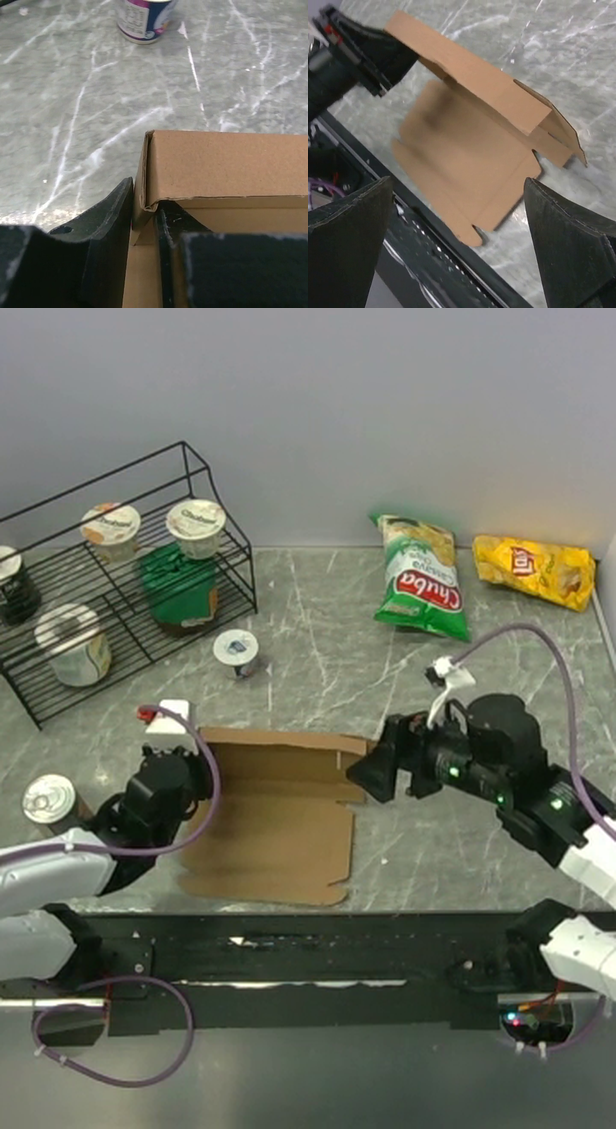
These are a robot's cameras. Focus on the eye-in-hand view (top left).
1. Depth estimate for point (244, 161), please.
It's about 10.5 centimetres away.
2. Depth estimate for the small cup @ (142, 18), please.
It's about 23.9 centimetres away.
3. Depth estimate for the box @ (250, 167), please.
It's about 10.4 centimetres away.
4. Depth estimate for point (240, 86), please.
It's about 28.7 centimetres away.
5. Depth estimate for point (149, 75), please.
It's about 26.8 centimetres away.
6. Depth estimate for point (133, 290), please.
It's about 19.1 centimetres away.
